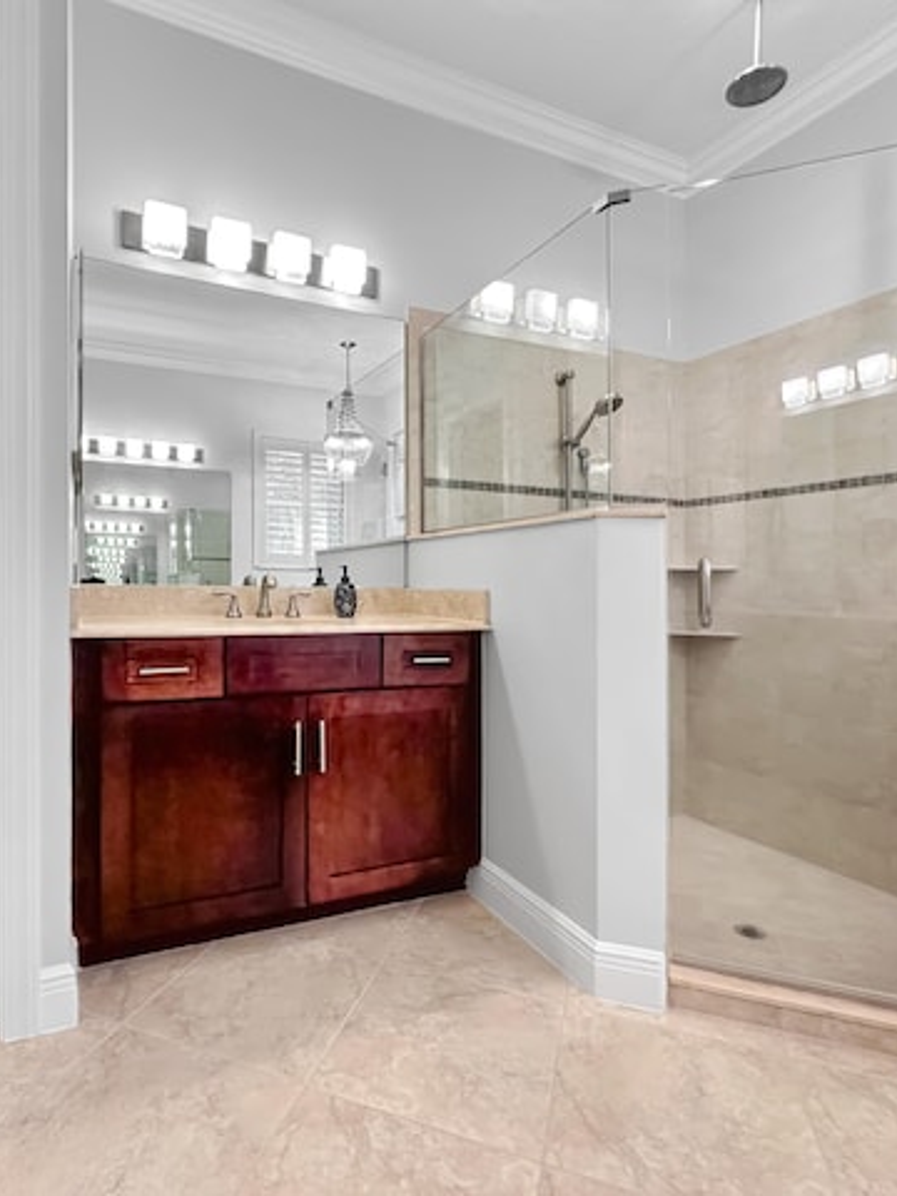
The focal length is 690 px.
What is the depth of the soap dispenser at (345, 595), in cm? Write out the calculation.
Edges: (345, 566), (345, 618)
True size: about 19.0 cm
Apparent size = 618 - 566 = 52 px
Depth = focal length * true size / apparent size = 690 * 19.0 / 52 = 252.1 cm
